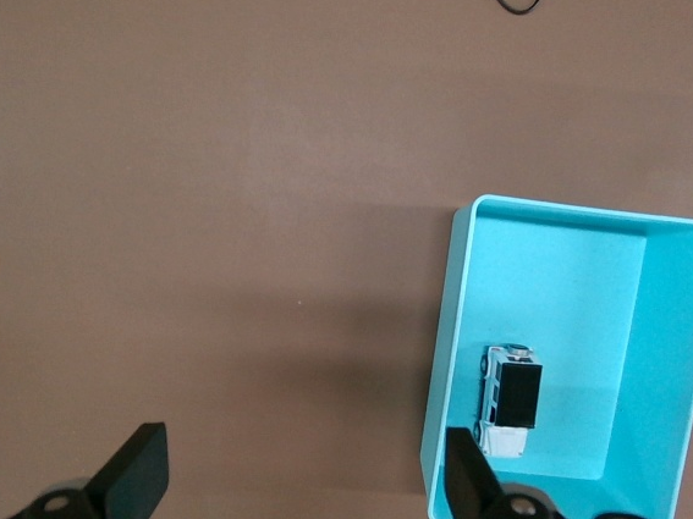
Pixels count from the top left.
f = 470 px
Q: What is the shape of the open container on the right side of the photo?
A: The container is rectangular with rounded corners.
Q: Give me the depth of the bin @ <450, 338>.
A: 456 mm
Q: So how far away from us is the white jeep toy @ <509, 402> in this picture?
A: 494 mm
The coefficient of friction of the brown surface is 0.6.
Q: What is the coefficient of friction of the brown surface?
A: The coefficient of friction of the brown surface is 0.6.
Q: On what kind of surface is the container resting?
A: The container is resting on a plain brown surface.
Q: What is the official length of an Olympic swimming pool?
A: 50 metres
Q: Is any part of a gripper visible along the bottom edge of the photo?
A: Yes, dark gripper parts are visible along the bottom edge.
